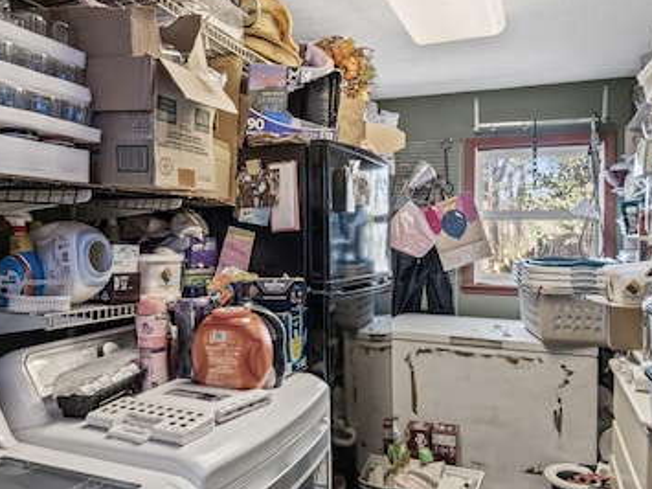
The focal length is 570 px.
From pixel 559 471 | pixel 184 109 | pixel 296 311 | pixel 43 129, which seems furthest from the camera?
pixel 559 471

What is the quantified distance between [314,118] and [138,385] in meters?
1.14

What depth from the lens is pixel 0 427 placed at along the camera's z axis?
1.19 meters

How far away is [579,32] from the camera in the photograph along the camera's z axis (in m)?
2.67

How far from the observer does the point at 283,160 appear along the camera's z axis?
191cm

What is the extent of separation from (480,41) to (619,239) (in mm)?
1545

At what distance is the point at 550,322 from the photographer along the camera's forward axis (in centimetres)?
289

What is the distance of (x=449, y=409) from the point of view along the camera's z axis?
3054 millimetres

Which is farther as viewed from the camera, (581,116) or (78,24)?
(581,116)

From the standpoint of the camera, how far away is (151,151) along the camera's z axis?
1282mm

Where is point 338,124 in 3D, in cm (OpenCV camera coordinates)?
(5, -48, 227)

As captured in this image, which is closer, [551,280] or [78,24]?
[78,24]

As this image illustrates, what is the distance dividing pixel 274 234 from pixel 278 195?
0.13 metres

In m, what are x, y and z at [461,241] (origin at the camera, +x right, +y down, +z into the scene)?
(0.89, -0.02, 3.74)

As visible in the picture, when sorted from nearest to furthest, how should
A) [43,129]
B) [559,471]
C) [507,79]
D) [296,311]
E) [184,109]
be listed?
[43,129]
[184,109]
[296,311]
[559,471]
[507,79]

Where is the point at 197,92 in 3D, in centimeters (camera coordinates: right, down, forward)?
(-31, -36, 136)

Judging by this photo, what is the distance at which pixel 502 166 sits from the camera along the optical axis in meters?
3.82

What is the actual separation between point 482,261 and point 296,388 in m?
2.56

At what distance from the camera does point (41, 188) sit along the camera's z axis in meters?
1.46

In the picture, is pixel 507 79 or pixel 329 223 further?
pixel 507 79

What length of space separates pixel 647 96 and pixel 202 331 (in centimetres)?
182

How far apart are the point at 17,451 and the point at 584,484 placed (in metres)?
2.42

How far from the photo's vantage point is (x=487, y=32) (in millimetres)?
2289
